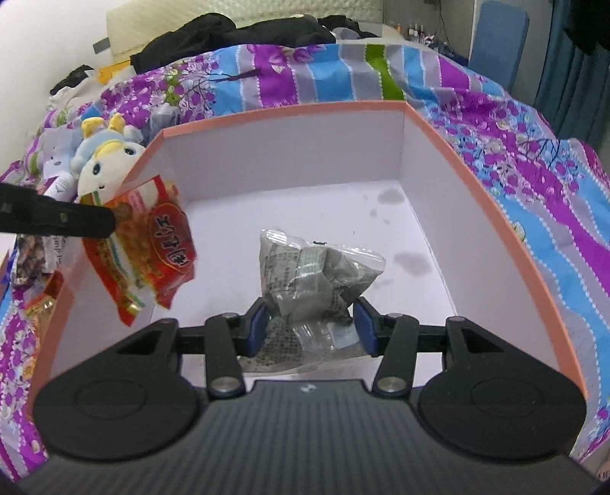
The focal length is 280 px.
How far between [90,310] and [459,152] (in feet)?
1.733

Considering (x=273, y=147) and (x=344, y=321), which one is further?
(x=273, y=147)

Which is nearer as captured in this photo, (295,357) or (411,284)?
(295,357)

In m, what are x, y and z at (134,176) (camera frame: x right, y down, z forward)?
(-0.181, -0.062, 0.246)

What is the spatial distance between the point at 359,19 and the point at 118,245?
191.0 cm

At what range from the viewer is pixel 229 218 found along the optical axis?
352 mm

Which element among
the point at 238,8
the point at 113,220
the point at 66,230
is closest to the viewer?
the point at 66,230

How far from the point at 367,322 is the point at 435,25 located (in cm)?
216.4

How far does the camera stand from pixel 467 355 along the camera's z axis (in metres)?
0.063

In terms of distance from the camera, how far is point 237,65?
52.6 cm

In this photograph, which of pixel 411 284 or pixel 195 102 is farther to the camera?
pixel 195 102

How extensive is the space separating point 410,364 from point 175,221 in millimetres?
176

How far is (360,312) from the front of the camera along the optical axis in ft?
0.385

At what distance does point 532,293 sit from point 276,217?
0.934ft

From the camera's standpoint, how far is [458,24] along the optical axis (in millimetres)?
1212

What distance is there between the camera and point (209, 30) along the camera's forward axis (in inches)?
26.97

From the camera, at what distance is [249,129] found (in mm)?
317

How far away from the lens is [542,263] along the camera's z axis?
9.93 inches

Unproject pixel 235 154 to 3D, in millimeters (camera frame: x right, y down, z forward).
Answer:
(-93, -103, 338)

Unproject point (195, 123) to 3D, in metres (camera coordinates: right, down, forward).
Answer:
(-0.139, -0.136, 0.304)

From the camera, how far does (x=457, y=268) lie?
0.754ft

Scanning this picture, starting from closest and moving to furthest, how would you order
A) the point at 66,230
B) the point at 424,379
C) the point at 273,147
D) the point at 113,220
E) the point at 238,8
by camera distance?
1. the point at 66,230
2. the point at 113,220
3. the point at 424,379
4. the point at 273,147
5. the point at 238,8

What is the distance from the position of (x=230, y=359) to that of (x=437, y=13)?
2.211m
